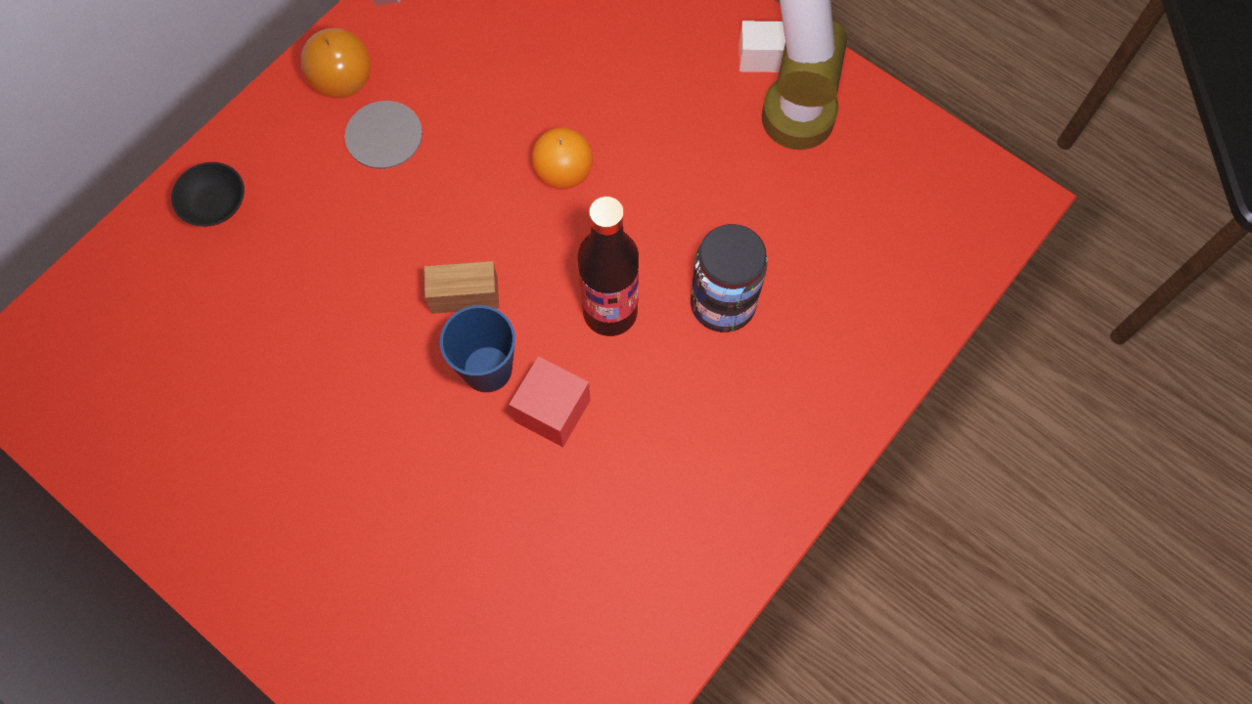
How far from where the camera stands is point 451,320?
3.789 ft

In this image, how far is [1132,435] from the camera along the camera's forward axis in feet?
6.204

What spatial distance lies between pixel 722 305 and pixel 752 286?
0.042m

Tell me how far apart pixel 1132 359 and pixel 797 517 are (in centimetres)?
103.6

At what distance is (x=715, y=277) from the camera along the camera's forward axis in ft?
3.695

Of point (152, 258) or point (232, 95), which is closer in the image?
point (152, 258)

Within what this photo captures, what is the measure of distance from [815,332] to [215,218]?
678mm

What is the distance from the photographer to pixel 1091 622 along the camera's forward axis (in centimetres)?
178.5

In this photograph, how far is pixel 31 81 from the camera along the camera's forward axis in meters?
1.466

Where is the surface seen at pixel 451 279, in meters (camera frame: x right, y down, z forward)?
(-0.185, -0.077, 1.215)

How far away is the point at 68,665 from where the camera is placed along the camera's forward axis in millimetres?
679

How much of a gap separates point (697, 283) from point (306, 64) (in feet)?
1.698

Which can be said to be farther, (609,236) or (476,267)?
(476,267)

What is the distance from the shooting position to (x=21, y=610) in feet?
2.311

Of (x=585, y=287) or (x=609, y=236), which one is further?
(x=585, y=287)

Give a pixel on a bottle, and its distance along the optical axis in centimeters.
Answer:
(608, 271), 109.8 centimeters

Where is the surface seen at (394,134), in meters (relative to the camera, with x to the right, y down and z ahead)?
(-0.267, -0.251, 1.325)

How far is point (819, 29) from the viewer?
114.8 cm

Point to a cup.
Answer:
(479, 346)
